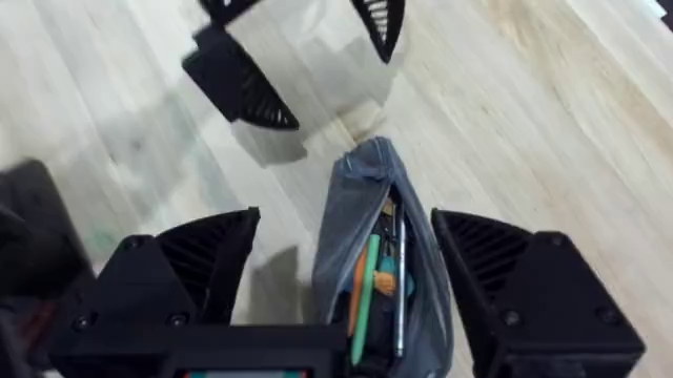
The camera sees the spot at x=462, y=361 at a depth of 36.9 cm.
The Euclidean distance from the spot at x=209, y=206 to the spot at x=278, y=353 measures 32.4 cm.
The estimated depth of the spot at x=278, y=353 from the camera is 9.5 cm.
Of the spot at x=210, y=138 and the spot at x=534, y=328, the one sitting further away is the spot at x=210, y=138.
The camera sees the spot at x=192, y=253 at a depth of 14.4 cm.
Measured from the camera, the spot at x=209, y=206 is 39.5 cm away.
